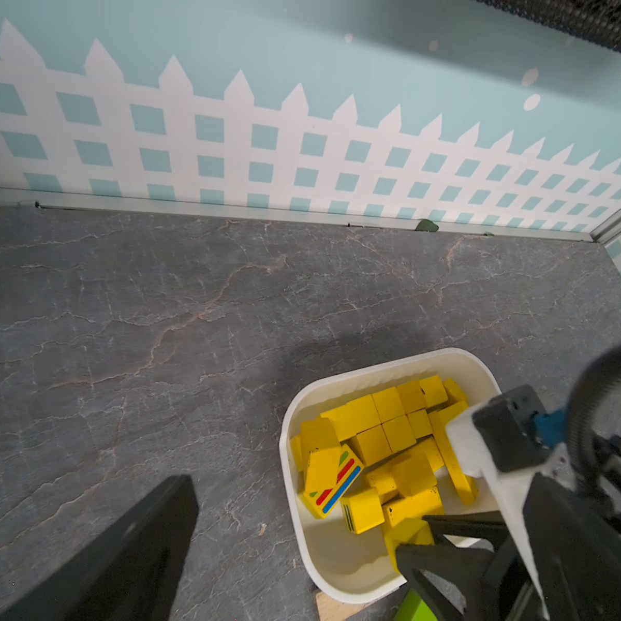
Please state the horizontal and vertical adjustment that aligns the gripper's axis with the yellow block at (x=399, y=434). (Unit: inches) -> 1.7 inches right / 7.4 inches down
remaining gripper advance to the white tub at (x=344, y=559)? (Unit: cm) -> around 11.9 centimetres
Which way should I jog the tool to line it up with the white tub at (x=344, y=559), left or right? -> left
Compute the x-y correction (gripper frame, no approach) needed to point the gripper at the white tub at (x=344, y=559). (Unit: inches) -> 0.5 inches left / 9.8 inches down
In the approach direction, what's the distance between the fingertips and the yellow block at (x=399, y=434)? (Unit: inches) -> around 7.9 inches
